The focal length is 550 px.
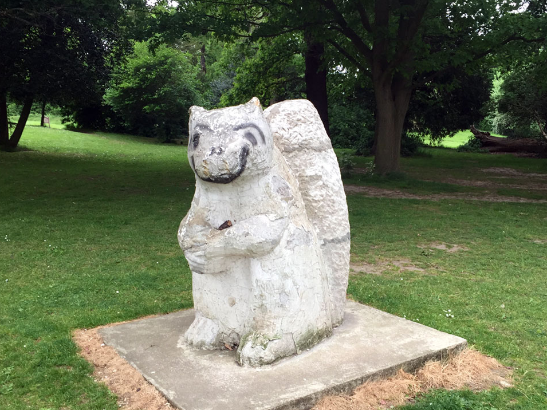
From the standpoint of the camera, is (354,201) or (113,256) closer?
(113,256)

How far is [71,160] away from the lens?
21297 mm

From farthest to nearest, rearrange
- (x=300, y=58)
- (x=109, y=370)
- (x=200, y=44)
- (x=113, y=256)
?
(x=200, y=44)
(x=300, y=58)
(x=113, y=256)
(x=109, y=370)

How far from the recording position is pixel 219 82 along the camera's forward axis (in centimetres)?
3962

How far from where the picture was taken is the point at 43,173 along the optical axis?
17446 millimetres

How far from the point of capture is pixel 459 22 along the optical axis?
1799 centimetres

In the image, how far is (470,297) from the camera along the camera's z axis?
684cm

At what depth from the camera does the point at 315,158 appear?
5118 millimetres

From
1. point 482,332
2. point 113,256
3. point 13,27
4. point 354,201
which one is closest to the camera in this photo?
point 482,332

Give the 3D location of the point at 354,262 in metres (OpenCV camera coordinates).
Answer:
(1.29, 0.92, 8.69)

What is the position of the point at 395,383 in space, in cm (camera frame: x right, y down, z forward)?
(97, 142, 432)

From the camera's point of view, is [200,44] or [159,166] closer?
[159,166]

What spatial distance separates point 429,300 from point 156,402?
3836 millimetres

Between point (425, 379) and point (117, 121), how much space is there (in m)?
34.4

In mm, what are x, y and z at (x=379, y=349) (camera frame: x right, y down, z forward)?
(917, 1251, 4709)

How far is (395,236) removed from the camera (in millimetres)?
10510

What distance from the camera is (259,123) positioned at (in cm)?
426

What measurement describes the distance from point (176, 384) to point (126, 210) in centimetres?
849

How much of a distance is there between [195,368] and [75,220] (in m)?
7.47

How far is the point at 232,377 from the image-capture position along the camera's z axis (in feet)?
13.8

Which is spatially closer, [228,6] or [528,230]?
[528,230]

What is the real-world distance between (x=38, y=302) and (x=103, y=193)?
8164mm

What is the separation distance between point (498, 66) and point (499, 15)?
734 centimetres
